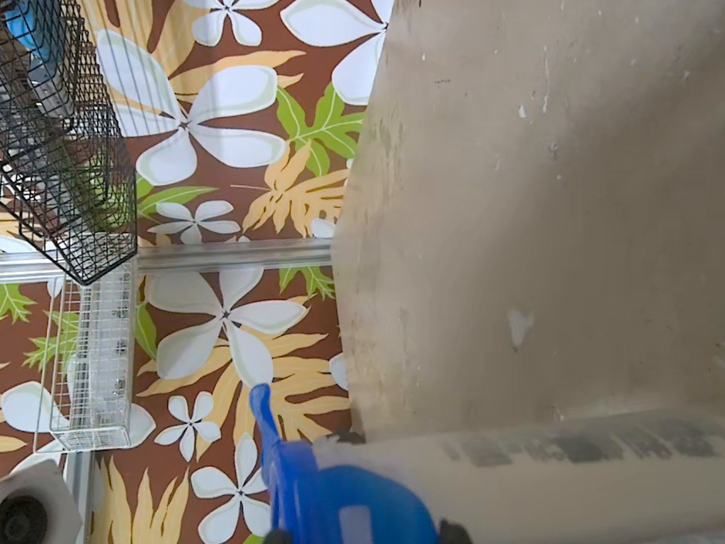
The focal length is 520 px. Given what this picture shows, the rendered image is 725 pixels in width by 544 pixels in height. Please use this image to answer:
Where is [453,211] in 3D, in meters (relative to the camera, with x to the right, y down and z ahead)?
(0.066, -0.042, 0.380)

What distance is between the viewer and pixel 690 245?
0.599 ft

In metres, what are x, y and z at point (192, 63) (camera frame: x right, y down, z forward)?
(-0.186, -0.212, 0.559)

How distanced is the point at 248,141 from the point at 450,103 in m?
0.385

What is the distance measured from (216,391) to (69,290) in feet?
0.971

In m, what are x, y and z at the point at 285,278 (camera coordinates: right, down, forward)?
(-0.143, 0.010, 0.957)

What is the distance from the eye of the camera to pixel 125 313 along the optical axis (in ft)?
2.343

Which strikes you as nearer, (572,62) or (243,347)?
(572,62)

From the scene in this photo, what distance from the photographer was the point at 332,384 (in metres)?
0.897

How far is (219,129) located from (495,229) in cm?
45.6

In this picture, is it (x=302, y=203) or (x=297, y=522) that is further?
(x=302, y=203)

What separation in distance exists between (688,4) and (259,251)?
823 millimetres

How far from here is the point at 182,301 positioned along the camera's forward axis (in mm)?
905

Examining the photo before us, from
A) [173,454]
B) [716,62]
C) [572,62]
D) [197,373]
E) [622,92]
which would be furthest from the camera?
[197,373]

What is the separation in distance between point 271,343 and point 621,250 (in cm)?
75.1

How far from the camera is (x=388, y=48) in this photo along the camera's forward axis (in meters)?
0.516

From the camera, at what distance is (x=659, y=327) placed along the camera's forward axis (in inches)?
7.83

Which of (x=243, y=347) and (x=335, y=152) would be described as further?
(x=243, y=347)

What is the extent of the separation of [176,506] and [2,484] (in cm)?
68.8

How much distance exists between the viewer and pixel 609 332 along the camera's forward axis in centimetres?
22.7

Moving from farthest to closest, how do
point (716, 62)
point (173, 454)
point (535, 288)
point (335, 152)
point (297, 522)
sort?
point (173, 454), point (335, 152), point (535, 288), point (716, 62), point (297, 522)

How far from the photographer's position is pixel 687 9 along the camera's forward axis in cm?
17.7

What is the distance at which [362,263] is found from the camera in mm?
684
